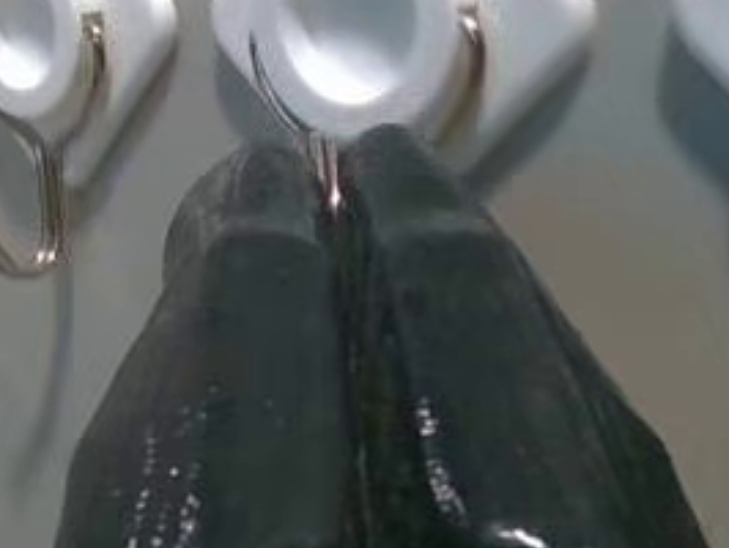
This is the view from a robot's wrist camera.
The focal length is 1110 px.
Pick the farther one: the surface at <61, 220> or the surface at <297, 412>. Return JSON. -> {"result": "surface at <61, 220>"}
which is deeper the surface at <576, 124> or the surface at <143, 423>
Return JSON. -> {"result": "surface at <576, 124>"}
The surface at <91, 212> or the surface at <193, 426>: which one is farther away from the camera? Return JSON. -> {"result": "surface at <91, 212>"}
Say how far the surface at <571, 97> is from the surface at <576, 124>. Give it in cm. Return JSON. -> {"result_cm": 0.3}
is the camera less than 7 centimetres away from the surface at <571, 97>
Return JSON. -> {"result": false}
